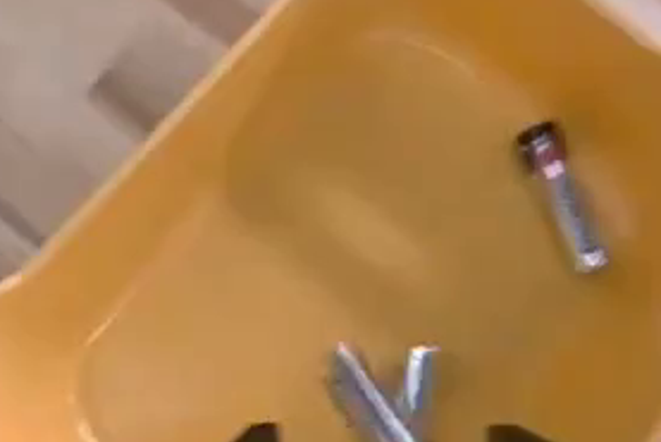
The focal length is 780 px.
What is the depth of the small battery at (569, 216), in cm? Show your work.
Real size ≈ 4.8 cm
Endpoints: (534, 128), (590, 270)
Size in pixels = √((590 - 534)² + (270 - 128)²) = 153 px
Distance from the camera = focal length × real size / size in pixels = 780 × 4.8 / 153 = 24.5 cm
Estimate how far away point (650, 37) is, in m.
0.206
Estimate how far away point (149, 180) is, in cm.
21.0
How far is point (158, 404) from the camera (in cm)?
23.8
